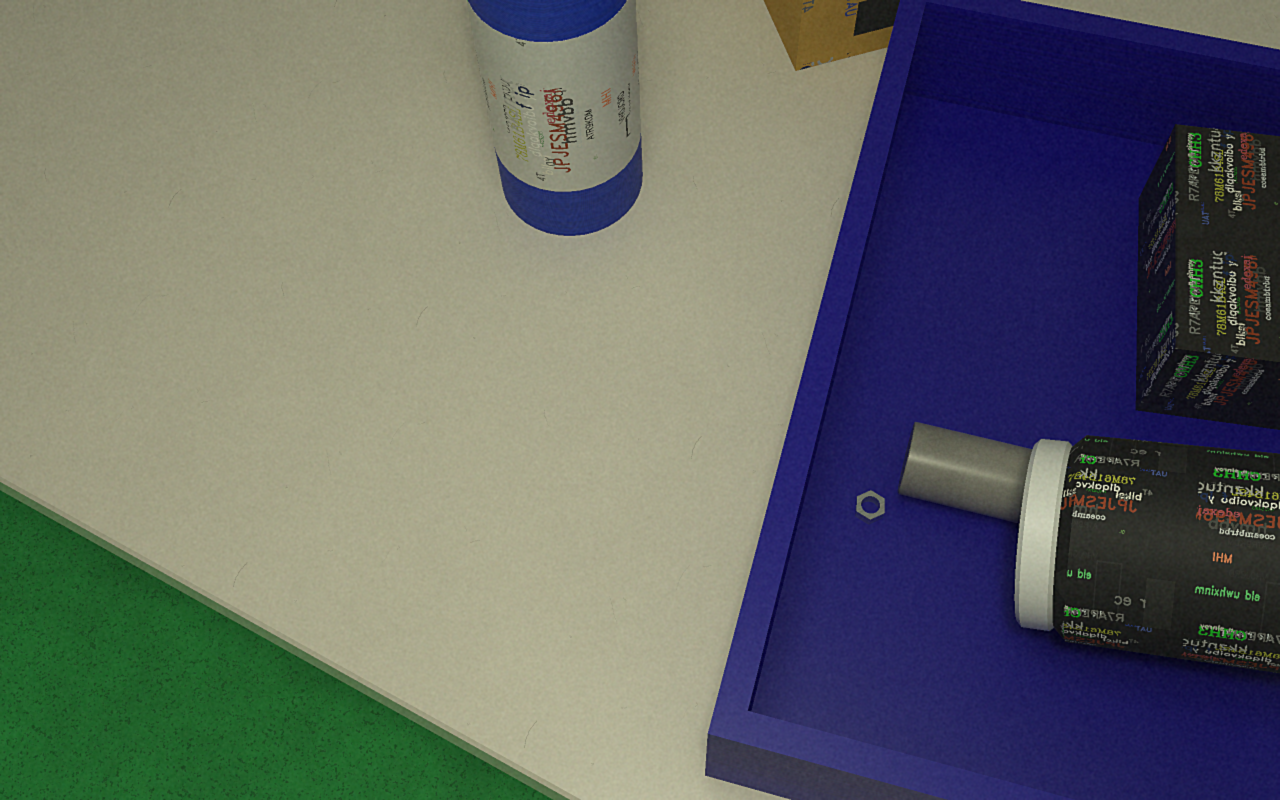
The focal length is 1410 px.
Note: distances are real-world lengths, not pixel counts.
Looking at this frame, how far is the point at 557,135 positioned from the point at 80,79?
1.029 ft

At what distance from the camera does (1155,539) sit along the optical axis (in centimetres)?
53.8

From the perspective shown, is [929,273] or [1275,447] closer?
[1275,447]

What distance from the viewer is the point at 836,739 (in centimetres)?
54.4

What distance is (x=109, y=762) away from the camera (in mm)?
1375

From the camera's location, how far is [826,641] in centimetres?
63.6

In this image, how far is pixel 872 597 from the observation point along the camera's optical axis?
64.4 centimetres

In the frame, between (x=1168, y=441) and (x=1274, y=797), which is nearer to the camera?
(x=1274, y=797)

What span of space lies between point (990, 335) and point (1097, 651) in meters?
0.165

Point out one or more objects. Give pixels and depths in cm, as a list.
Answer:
- jar (1153,549): 53.8 cm

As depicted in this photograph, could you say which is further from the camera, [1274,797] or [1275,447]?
[1275,447]

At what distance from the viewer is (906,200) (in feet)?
2.438

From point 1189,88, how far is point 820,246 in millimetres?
201

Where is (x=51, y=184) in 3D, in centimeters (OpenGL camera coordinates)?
(-32.0, 11.7, -76.6)

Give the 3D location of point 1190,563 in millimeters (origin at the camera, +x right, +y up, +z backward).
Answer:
(208, -62, -533)

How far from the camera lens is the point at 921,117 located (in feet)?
2.518

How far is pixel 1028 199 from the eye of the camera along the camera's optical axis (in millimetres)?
741

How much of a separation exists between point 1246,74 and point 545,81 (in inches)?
13.66
